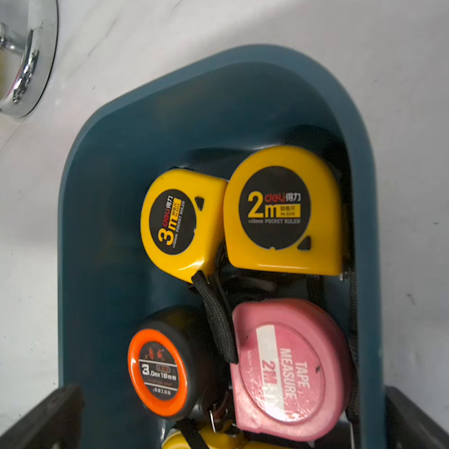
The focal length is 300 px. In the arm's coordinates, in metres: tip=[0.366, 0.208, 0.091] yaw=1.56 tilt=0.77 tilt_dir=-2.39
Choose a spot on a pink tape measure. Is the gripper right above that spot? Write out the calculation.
Pink tape measure: at (292, 371)
Spot straight below the gripper: (283, 362)
Offset right in the picture ≈ 0.004 m
Offset up in the picture ≈ -0.003 m
Picture right, in the arm's axes = (cos(yaw), sin(yaw)) = (cos(1.56), sin(1.56)) = (0.011, 1.000)
Picture up, in the arm's axes = (-sin(yaw), cos(yaw)) = (-1.000, 0.011)
Move = offset right × picture right + offset up × picture up = 0.004 × (0.011, 1.000) + (-0.003) × (-1.000, 0.011) = (0.003, 0.004) m
Goal = tip + move = (0.366, 0.208) + (0.003, 0.004) = (0.369, 0.212) m
Distance to move = √(0.003² + 0.004²) = 0.005 m
Lined up (within 0.02 m)? 0.005 < 0.02, so yes
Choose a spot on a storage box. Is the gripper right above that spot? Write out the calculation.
Storage box: at (96, 240)
Spot straight below the gripper: (283, 362)
Offset right in the picture ≈ -0.113 m
Offset up in the picture ≈ 0.050 m
Picture right, in the arm's axes = (cos(yaw), sin(yaw)) = (cos(1.56), sin(1.56)) = (0.011, 1.000)
Picture up, in the arm's axes = (-sin(yaw), cos(yaw)) = (-1.000, 0.011)
Move = offset right × picture right + offset up × picture up = -0.113 × (0.011, 1.000) + 0.050 × (-1.000, 0.011) = (-0.051, -0.112) m
Goal = tip + move = (0.366, 0.208) + (-0.051, -0.112) = (0.315, 0.096) m
Distance to move = √((-0.051)² + (-0.112)²) = 0.123 m
Lined up (within 0.02 m)? 0.123 ≥ 0.02, so no
